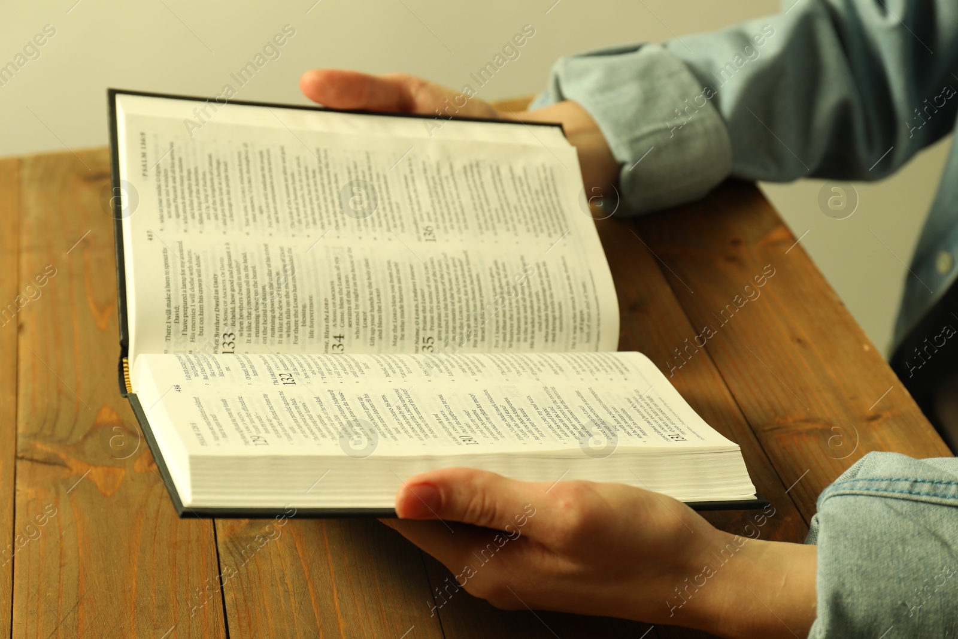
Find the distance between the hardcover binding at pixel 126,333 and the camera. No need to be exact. 43 centimetres
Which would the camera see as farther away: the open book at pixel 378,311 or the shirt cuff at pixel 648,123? The shirt cuff
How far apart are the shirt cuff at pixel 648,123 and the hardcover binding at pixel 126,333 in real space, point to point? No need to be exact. 26 centimetres
